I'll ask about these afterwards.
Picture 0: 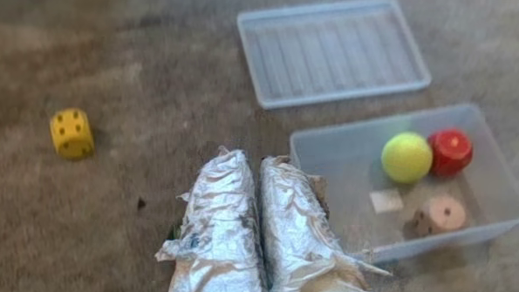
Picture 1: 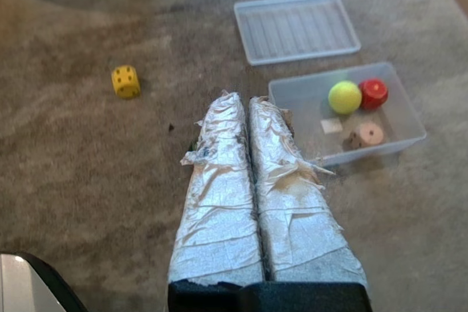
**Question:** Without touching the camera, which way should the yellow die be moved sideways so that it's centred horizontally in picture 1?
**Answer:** right

